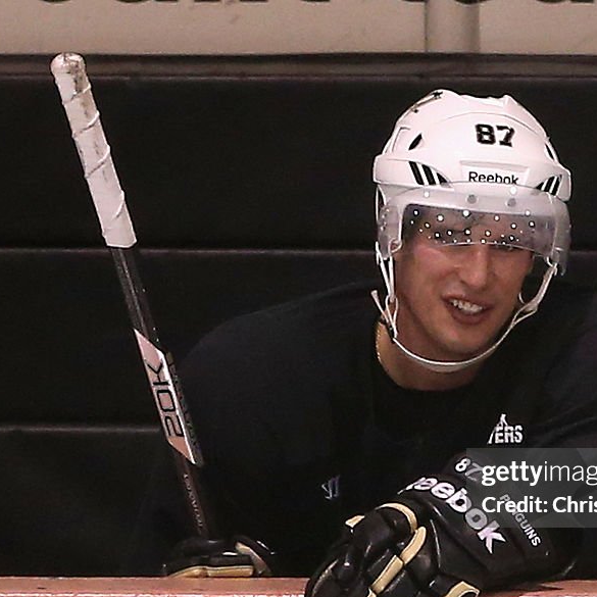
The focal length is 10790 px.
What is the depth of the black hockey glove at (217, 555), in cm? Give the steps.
Opposite edges: (163, 565), (273, 563)
Physical size ~ 12.7 cm
Size in the image = sqrt((273 - 163)**2 + (565 - 563)**2) = 110 px
Depth = focal length * physical size / size in the image = 10790 * 12.7 / 110 = 1245.8 cm
